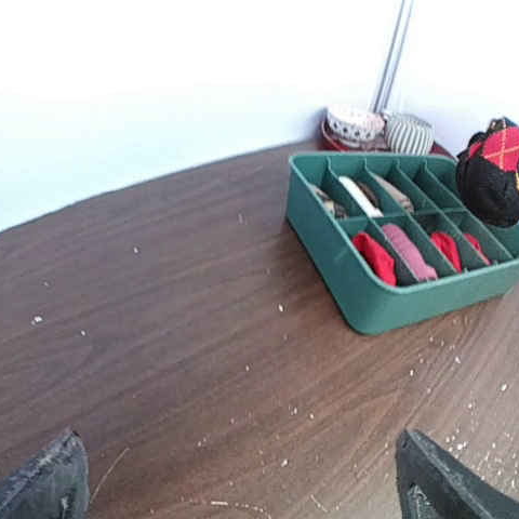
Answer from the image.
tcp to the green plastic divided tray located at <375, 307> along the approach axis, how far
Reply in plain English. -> For the fingertips to be even with the green plastic divided tray located at <375, 307>, the arm must advance 20.9 cm.
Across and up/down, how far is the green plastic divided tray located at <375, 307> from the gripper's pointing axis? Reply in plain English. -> The sideways and vertical offset from the gripper's axis to the green plastic divided tray located at <375, 307> is 12.1 cm right and 7.7 cm down.
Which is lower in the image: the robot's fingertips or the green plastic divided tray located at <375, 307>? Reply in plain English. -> The robot's fingertips are lower in the image.
